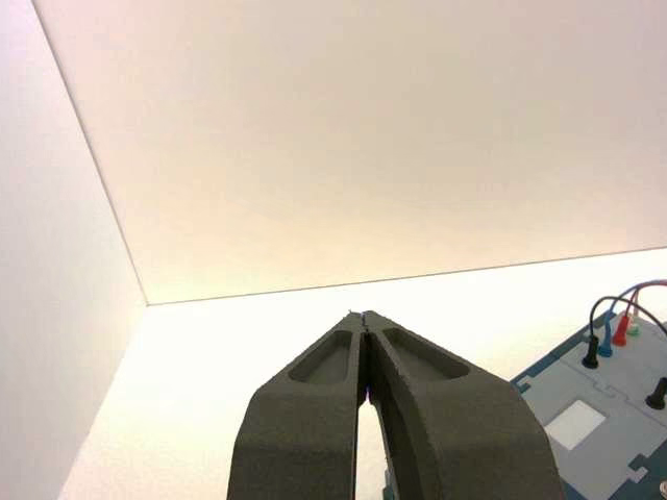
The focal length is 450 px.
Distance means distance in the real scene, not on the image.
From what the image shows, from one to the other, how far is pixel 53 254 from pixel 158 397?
195 millimetres

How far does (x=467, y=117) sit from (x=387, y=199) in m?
0.144

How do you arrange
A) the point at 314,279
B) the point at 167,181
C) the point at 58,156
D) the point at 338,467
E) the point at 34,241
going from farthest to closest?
the point at 314,279
the point at 167,181
the point at 58,156
the point at 34,241
the point at 338,467

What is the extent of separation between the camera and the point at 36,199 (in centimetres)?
45.8

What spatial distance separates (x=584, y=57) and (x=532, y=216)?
0.680ft

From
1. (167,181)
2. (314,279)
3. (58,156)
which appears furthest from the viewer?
(314,279)

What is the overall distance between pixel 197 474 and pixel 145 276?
32.3 cm

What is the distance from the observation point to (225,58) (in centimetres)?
51.7

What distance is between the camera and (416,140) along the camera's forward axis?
57.1 cm

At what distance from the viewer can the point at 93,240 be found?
556 millimetres

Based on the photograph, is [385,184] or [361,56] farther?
[385,184]

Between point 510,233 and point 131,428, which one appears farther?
point 510,233

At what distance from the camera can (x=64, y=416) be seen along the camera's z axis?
457 millimetres

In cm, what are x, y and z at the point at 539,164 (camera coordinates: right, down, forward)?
(27.0, -11.3, 59.1)

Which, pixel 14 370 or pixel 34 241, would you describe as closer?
pixel 14 370

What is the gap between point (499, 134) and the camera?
57.1cm

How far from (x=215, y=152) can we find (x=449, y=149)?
0.980ft

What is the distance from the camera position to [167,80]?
20.79 inches

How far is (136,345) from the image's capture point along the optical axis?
602mm

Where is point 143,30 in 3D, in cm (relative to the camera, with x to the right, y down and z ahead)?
(-21.2, -24.5, 50.1)

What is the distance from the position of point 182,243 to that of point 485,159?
0.427 m

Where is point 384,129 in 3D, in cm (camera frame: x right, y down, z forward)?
(6.3, -15.0, 56.4)

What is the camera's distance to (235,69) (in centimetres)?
52.3
